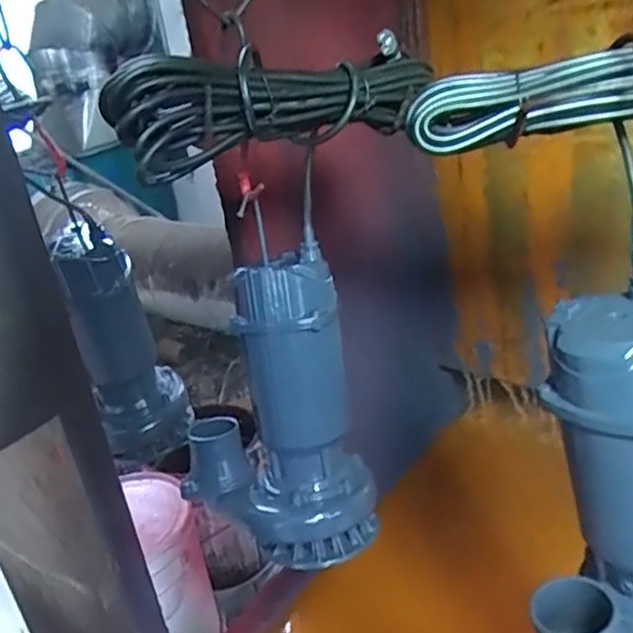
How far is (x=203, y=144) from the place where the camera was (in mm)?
586

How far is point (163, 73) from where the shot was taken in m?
0.53

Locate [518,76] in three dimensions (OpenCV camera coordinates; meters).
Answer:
(0.166, -0.197, 0.546)

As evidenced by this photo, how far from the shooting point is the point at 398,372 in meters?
1.62

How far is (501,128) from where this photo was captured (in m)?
0.55

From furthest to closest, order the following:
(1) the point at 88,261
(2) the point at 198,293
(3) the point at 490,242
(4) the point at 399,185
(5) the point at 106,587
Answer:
(2) the point at 198,293
(3) the point at 490,242
(4) the point at 399,185
(1) the point at 88,261
(5) the point at 106,587

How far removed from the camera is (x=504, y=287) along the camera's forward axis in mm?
1489

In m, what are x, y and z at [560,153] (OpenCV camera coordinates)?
(0.464, -0.310, 1.267)

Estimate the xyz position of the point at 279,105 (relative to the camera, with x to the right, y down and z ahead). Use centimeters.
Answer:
(-3.3, -19.0, 60.0)

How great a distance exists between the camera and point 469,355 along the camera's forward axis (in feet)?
5.30

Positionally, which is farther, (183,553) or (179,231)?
(179,231)

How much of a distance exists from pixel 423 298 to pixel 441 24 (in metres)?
0.57

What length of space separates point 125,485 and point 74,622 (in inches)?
26.56

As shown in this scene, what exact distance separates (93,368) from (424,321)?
0.80 metres

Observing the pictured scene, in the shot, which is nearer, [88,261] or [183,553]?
[88,261]

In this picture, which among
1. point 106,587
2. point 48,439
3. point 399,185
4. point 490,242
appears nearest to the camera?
point 48,439

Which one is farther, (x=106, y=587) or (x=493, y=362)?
(x=493, y=362)

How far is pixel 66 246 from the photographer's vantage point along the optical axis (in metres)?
0.97

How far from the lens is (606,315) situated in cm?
57.3

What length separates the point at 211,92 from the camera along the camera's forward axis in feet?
1.82

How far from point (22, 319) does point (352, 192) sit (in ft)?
2.68

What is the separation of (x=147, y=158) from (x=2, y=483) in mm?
415

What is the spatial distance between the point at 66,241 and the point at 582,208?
3.150 ft
